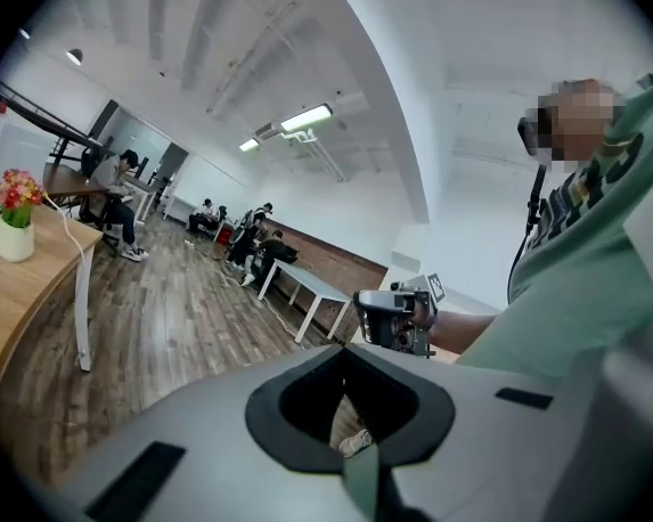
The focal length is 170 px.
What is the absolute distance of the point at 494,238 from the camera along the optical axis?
1565 mm

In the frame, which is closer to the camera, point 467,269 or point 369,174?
point 467,269

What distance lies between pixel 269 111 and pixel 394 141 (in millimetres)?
3553

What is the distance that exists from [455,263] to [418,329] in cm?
212.0

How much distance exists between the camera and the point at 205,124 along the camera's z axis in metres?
3.770

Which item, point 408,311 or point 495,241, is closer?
point 408,311

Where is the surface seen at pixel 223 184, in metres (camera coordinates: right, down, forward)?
(-3.329, -2.440, 4.845)

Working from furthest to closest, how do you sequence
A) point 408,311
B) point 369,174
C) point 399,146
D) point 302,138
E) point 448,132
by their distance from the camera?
point 369,174, point 302,138, point 448,132, point 399,146, point 408,311

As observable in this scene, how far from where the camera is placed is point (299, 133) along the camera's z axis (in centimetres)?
255.4

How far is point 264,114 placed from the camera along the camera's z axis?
3.153 m

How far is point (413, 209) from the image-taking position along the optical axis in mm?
1885

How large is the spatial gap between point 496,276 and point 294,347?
2.585m

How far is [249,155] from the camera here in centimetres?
497.2

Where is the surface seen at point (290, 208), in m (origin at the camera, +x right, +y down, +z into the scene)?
(-0.949, -1.361, 4.283)

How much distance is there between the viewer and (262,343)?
175.3 cm

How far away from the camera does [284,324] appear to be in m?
2.457

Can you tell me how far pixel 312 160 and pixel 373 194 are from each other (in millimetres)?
1892

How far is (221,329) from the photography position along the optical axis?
1581 mm

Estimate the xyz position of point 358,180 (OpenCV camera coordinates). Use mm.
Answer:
(632, -1629, 3227)

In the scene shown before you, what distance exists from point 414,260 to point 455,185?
1.360 meters

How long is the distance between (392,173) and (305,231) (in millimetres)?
2109

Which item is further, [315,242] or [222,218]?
[222,218]

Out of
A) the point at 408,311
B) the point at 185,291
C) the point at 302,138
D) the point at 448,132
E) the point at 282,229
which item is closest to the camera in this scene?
the point at 408,311
